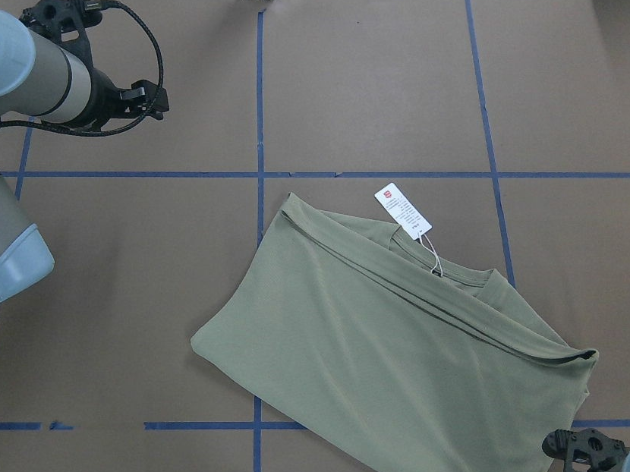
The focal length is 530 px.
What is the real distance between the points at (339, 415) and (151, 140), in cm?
55.1
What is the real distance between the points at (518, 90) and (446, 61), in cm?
14.0
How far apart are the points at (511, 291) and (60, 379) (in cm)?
69.2
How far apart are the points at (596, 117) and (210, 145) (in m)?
0.684
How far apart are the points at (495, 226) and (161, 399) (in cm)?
59.0
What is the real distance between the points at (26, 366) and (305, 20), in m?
0.780
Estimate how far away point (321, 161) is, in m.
0.907
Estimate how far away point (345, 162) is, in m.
0.907
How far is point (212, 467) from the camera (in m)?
0.737
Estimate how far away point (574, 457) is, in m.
0.572
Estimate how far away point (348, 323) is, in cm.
80.1
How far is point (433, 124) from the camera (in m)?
0.939
